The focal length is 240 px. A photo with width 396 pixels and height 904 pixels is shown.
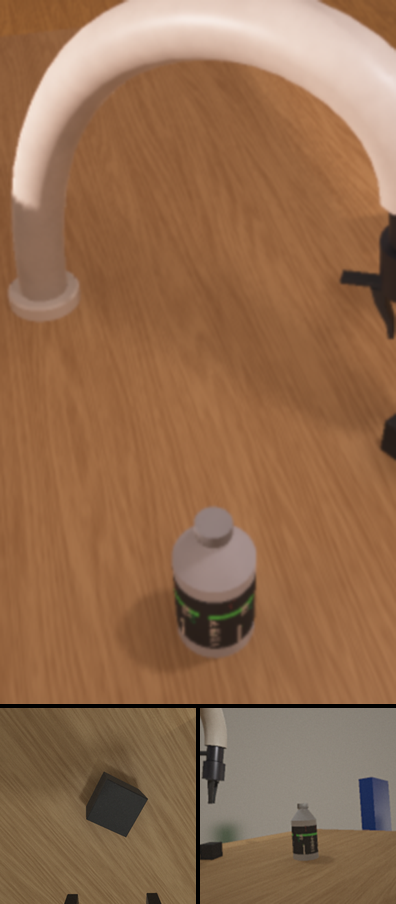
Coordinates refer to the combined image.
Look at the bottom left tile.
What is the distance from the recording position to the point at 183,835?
0.291 meters

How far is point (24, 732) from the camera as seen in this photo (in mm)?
248

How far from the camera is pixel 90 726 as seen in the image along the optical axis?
0.249m

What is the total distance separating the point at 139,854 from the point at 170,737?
14.2 cm

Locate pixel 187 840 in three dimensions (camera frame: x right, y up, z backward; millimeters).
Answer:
(110, -43, -294)

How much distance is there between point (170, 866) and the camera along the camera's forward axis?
0.994 feet

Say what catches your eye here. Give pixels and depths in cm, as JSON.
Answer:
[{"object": "block", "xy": [115, 805], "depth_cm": 22.9}]

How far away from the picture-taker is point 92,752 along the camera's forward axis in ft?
0.844

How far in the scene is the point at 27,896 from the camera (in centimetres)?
30.5

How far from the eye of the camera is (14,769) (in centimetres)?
25.9

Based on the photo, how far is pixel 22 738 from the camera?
9.83 inches

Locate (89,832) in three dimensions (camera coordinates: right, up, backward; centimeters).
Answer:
(-1.0, -3.1, -28.4)

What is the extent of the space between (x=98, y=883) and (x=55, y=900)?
60 millimetres
